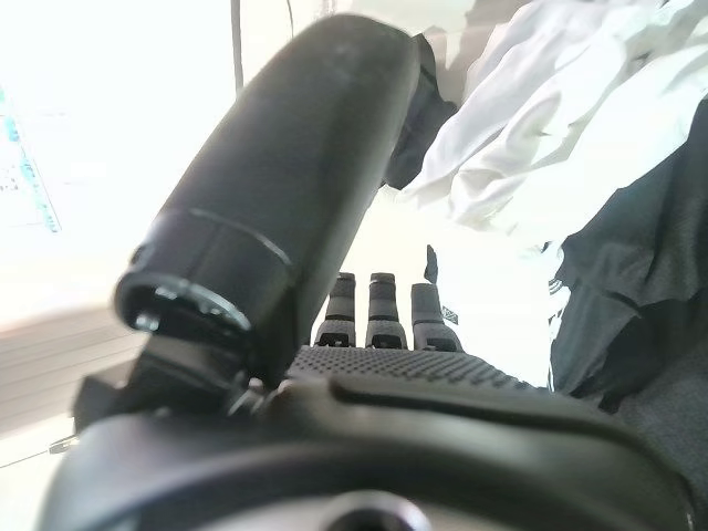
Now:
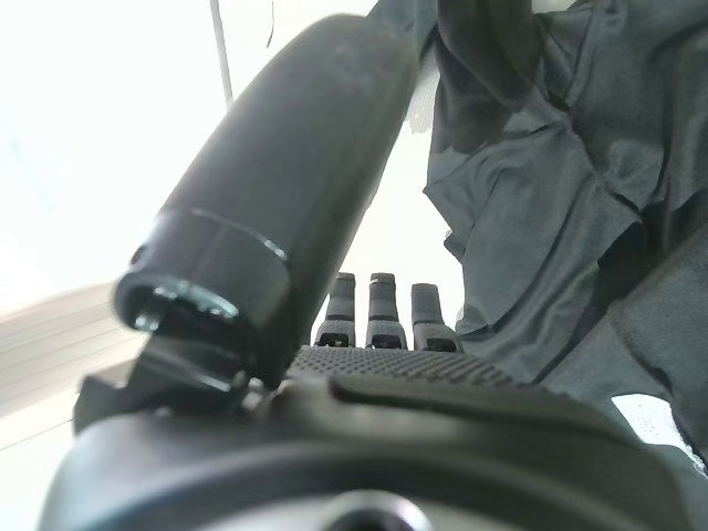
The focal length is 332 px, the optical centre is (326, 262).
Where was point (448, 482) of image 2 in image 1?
on the gripper
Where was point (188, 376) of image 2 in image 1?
on the gripper
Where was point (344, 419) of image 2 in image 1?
on the gripper
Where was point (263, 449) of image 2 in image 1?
on the gripper
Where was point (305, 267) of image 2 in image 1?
on the gripper
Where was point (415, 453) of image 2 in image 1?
on the gripper
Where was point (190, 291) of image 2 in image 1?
on the gripper
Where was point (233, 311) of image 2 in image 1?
on the gripper
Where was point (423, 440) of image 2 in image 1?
on the gripper
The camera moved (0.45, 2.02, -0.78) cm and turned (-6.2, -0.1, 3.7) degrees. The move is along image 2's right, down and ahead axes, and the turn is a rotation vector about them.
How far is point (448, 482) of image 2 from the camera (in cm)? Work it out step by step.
In image 1: it moves with the camera, so can't triangulate
Estimated depth ≈ 4.1 cm
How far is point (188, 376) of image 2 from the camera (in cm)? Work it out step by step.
In image 1: it moves with the camera, so can't triangulate
Estimated depth ≈ 4.7 cm
